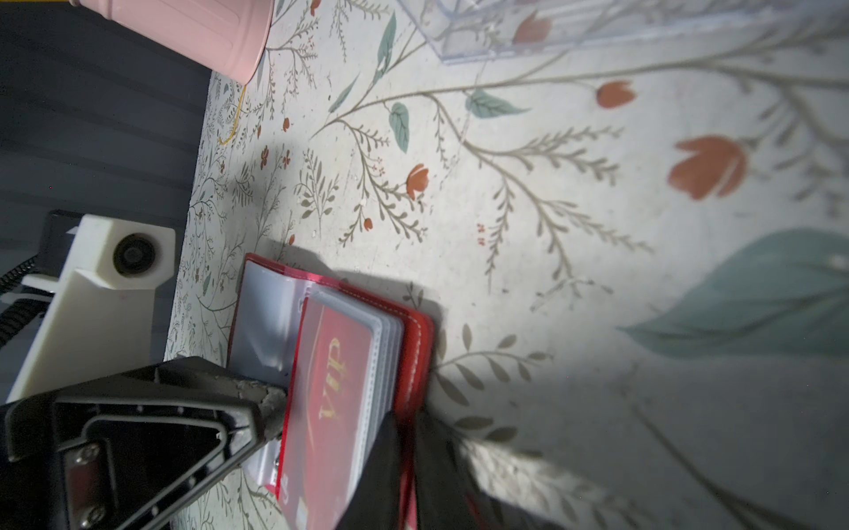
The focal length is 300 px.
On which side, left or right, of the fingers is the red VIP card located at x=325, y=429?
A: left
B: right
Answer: A
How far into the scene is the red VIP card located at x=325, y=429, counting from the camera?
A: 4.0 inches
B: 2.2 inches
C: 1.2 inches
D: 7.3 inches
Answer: A
